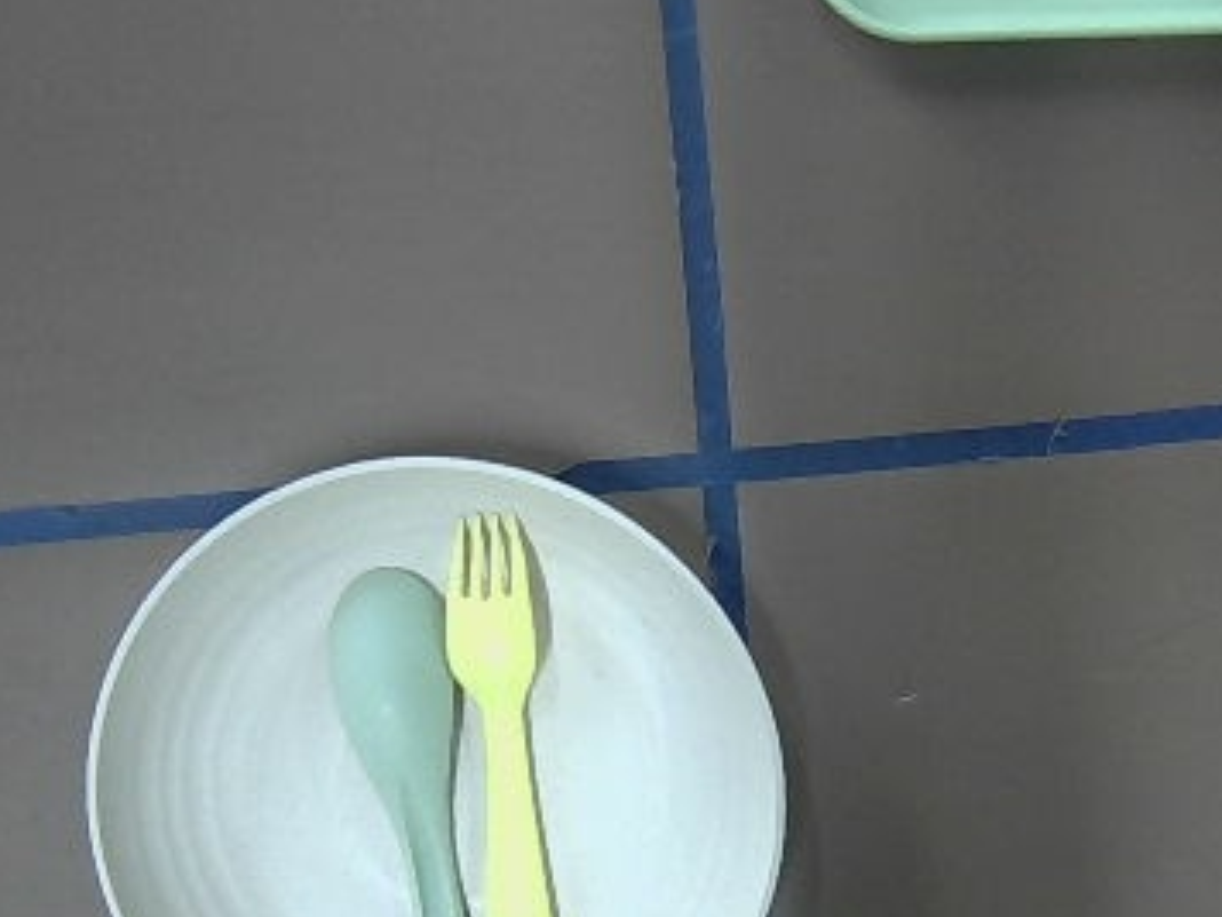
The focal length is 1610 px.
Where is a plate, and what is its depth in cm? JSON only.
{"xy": [650, 788], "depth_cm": 48.0}
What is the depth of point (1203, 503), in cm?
47.1
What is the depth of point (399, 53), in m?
0.446
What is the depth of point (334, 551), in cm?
45.7
